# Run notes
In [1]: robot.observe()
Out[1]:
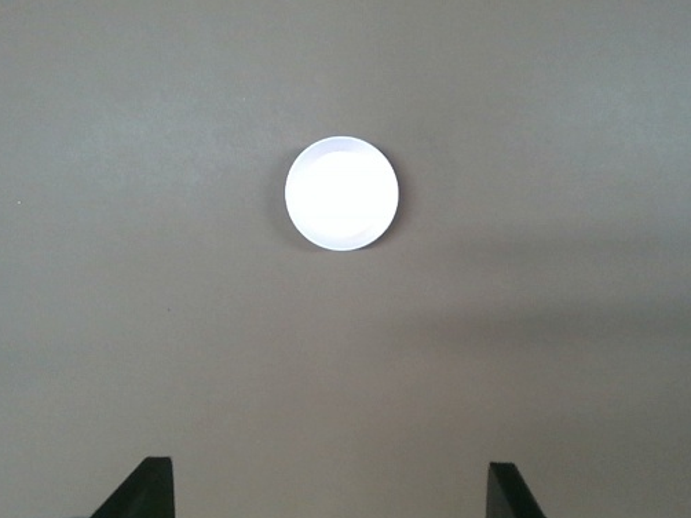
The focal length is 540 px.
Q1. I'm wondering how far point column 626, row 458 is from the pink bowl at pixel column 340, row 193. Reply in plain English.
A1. I'd say 0.476 m.

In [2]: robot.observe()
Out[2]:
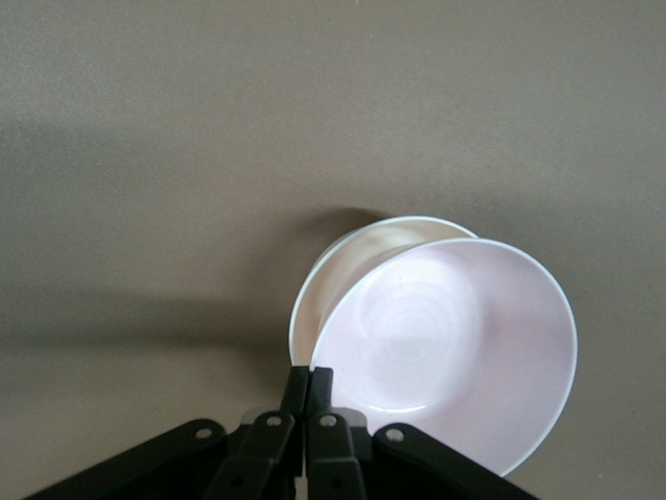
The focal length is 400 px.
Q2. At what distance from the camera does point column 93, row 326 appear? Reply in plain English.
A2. Point column 93, row 326 sits about 0.205 m away.

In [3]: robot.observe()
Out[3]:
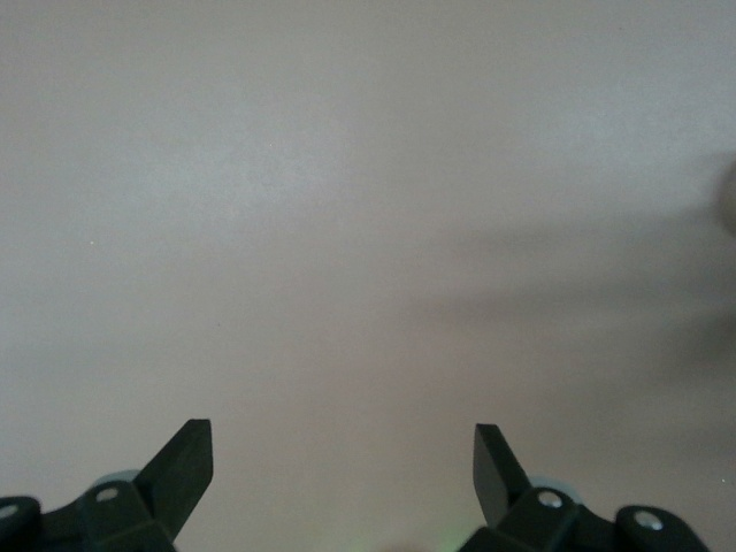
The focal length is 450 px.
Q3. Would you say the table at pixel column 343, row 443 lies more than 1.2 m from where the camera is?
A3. No

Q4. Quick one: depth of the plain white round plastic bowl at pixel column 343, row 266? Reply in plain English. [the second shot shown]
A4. 0.218 m from the camera.

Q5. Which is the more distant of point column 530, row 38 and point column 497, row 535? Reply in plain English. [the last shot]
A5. Point column 530, row 38 is the more distant one.

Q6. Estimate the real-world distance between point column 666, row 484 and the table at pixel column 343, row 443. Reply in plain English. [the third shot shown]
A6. Roughly 0.463 m.

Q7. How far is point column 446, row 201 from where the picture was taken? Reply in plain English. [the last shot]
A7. Estimated at 0.580 m.

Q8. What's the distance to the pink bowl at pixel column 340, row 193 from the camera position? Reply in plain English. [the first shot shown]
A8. The depth is 0.603 m.

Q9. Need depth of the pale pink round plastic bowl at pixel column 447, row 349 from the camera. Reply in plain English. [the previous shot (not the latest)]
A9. Depth: 0.210 m.

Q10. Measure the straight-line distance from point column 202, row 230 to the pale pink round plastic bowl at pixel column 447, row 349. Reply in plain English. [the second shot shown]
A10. ~0.141 m

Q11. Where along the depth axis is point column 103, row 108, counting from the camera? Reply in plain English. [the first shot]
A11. 0.604 m or so.

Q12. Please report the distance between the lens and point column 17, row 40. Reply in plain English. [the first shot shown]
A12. Looks like 0.598 m.

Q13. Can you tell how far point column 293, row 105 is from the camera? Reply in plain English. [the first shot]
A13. Estimated at 0.598 m.

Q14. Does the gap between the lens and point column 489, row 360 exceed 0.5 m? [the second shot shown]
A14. No

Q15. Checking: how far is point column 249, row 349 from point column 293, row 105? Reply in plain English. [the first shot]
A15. I'd say 0.283 m.

